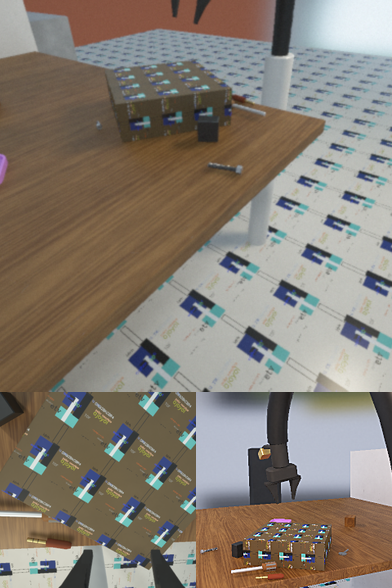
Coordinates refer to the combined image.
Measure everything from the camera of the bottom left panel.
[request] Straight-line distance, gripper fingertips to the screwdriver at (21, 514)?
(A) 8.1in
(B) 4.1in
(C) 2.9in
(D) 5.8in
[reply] A
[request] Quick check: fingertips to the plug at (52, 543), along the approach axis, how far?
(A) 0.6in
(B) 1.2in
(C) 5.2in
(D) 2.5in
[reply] C
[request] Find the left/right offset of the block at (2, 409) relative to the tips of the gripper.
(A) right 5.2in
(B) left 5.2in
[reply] B
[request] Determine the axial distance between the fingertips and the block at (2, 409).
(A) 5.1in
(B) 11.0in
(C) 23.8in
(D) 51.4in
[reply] A
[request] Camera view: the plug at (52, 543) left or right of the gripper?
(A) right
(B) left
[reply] B
